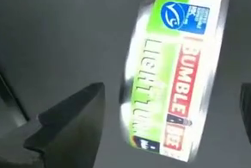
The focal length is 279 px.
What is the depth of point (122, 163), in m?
0.219
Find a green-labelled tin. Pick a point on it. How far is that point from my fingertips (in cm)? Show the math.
Where the fingertips would meet: at (172, 100), depth ≈ 11.0 cm
Green-labelled tin: at (174, 69), depth ≈ 10.5 cm
Forward = object depth - fingertip depth = 10.5 - 11.0 = -0.5 cm
Right of the fingertips ≈ 0.0 cm
Down from the fingertips ≈ -1.2 cm
Total distance = √(forward² + right² + down²) = √((-0.5)² + 0.0² + (-1.2)²) = 1.3 cm
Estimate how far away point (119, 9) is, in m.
0.189
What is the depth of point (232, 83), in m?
0.183
